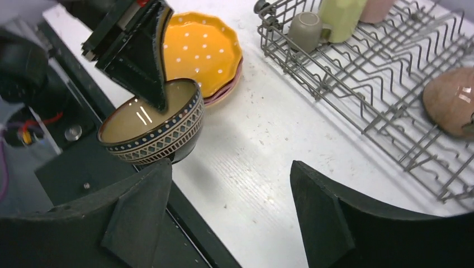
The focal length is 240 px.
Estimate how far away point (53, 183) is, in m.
0.402
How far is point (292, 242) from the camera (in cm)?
36.0
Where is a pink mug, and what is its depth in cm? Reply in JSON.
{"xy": [377, 15], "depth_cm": 50.5}
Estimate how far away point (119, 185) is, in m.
0.099
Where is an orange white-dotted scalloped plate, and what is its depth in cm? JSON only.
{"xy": [201, 46], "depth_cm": 45.3}
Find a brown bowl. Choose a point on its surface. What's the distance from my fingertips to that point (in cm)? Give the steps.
Where the fingertips would meet: pixel (230, 163), depth ≈ 14.9 cm
Brown bowl: pixel (448, 92), depth ≈ 39.6 cm
Ahead = object depth - fingertip depth = 39.6 - 14.9 = 24.7 cm
Right of the fingertips ≈ 35.5 cm
Down from the fingertips ≈ -8.6 cm
Distance = sqrt(ahead^2 + right^2 + down^2) = sqrt(24.7^2 + 35.5^2 + (-8.6)^2) = 44.1 cm
